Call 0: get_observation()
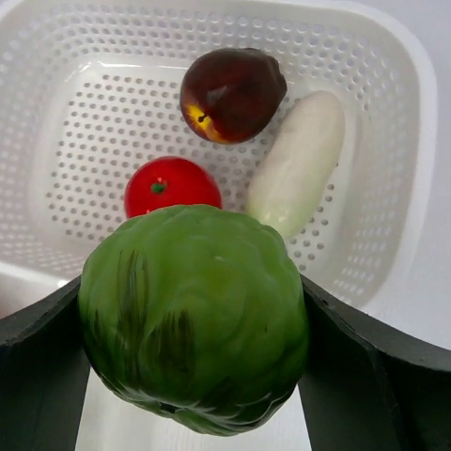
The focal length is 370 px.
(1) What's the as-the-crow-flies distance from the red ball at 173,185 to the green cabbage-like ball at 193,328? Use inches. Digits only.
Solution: 7
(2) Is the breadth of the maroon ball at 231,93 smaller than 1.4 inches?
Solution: no
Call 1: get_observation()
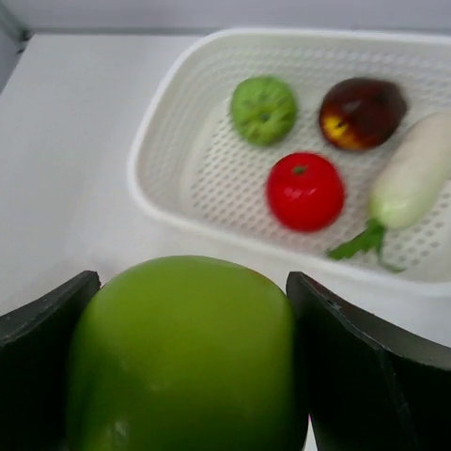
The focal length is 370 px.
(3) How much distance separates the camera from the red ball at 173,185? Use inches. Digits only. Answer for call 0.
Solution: 11
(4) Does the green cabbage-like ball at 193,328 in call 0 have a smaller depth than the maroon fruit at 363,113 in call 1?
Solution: yes
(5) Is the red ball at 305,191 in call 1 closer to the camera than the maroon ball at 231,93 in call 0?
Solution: no
